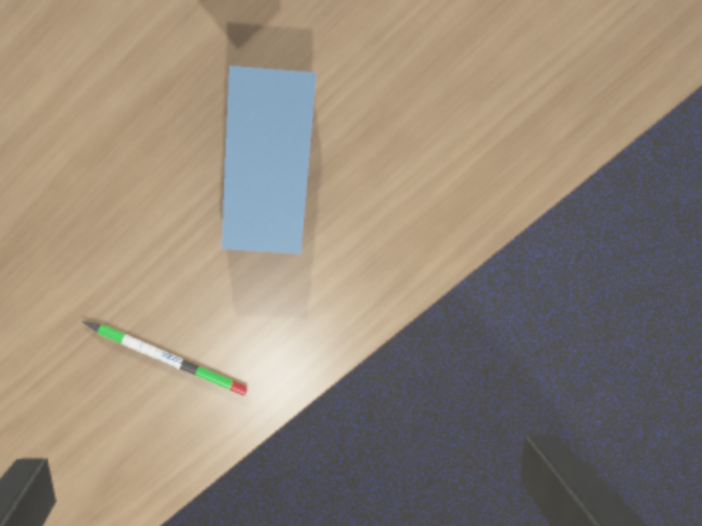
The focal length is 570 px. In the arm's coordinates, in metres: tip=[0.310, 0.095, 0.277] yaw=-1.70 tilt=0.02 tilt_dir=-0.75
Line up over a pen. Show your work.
Pen: pixel (168, 357)
Spot straight below the gripper: (270, 222)
Gap right in the image ≈ -0.086 m
Gap up in the image ≈ -0.108 m
Image right, in the arm's axes = (cos(yaw), sin(yaw)) = (cos(-1.70), sin(-1.70)) = (-0.129, -0.992)
Image up, in the arm's axes = (-sin(yaw), cos(yaw)) = (0.992, -0.129)
Move = gap right × image right + gap up × image up = -0.086 × (-0.129, -0.992) + (-0.108) × (0.992, -0.129) = (-0.096, 0.099) m
Goal = tip + move = (0.310, 0.095) + (-0.096, 0.099) = (0.214, 0.194) m
Length of the move = √((-0.096)² + 0.099²) = 0.138 m
Lined up before moving (within 0.02 m)? 0.138 ≥ 0.02, so no
